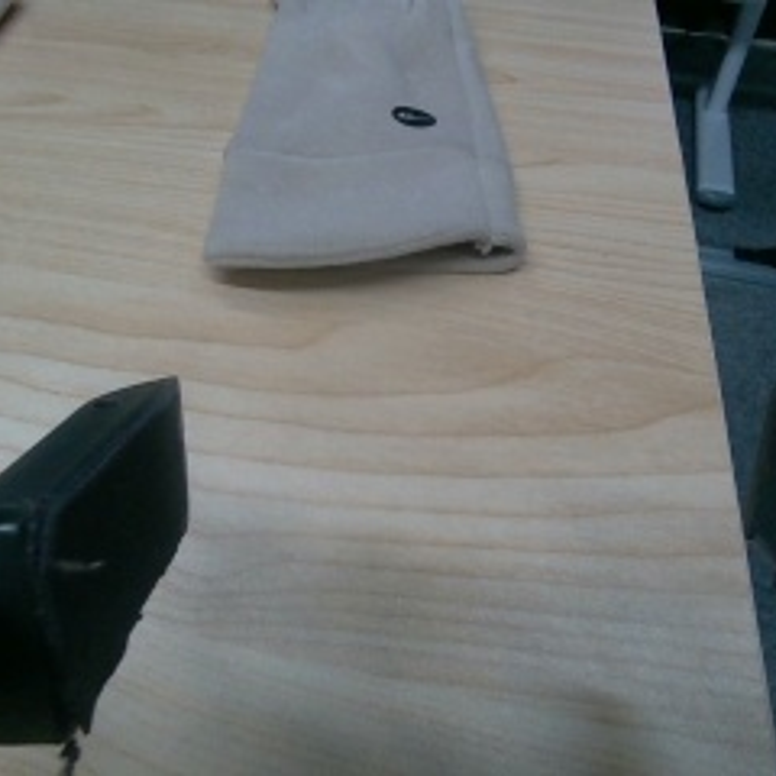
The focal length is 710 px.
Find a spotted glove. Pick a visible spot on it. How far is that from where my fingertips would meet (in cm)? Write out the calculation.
Where the fingertips would meet: pixel (452, 428), depth ≈ 11.2 cm
Spotted glove: pixel (373, 147), depth ≈ 21.5 cm
Ahead = object depth - fingertip depth = 21.5 - 11.2 = 10.3 cm
Right of the fingertips ≈ -1.6 cm
Down from the fingertips ≈ -8.0 cm
Straight-line distance = √(ahead² + right² + down²) = √(10.3² + (-1.6)² + (-8.0)²) = 13.1 cm
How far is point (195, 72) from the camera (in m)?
0.278
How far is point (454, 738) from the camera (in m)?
0.111
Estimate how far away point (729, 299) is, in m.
1.164
